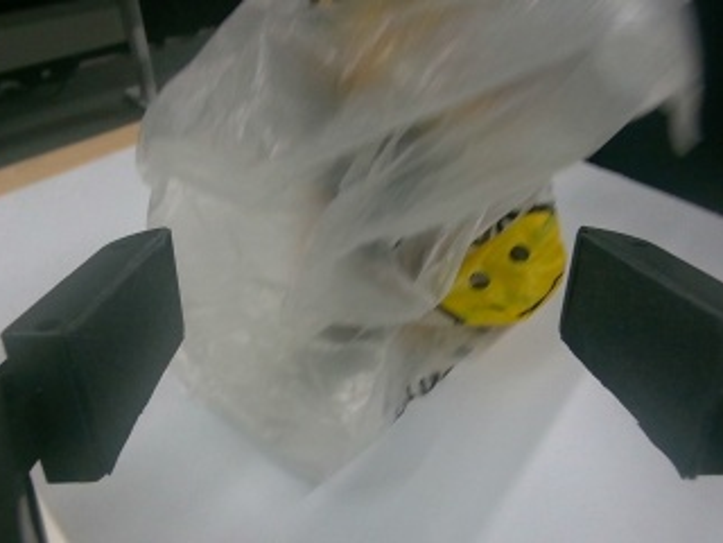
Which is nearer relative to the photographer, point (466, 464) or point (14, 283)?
point (466, 464)

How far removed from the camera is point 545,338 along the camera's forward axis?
1.039ft

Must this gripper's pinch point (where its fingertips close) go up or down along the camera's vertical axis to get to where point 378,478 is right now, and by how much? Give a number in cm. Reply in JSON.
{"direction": "down", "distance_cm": 10.6}

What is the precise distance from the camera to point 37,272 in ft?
1.030

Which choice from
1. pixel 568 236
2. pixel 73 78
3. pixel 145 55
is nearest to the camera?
pixel 568 236

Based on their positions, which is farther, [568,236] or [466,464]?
[568,236]

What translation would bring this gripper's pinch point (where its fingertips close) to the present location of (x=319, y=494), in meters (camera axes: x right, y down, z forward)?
(-0.020, 0.111, 0.124)

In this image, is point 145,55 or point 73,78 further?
point 73,78

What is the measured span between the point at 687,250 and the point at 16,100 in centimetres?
210.6

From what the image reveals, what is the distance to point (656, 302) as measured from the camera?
77mm

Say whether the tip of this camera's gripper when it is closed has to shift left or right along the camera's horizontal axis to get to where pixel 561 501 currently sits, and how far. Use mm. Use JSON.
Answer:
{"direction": "right", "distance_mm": 97}

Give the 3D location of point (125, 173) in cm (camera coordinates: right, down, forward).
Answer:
(-20.0, -8.3, 40.6)

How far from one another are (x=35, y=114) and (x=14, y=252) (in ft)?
5.619

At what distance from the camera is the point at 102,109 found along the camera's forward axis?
1729mm

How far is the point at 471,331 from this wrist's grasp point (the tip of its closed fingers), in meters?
0.214

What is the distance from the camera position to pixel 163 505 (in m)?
0.220

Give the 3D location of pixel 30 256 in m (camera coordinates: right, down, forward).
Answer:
(-0.226, -0.010, 0.324)

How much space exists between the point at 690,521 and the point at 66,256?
39.3 cm

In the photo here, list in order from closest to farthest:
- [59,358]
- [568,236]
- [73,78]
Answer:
[59,358], [568,236], [73,78]

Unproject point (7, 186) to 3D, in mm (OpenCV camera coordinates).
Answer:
(-295, -71, 394)

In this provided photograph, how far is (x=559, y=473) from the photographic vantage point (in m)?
0.252

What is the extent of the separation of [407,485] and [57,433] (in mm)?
204

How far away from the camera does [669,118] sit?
0.433 meters

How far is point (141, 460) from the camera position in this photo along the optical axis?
0.233 metres

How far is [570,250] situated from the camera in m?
0.378

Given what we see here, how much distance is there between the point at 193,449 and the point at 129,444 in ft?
0.104

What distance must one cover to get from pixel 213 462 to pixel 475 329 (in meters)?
0.170
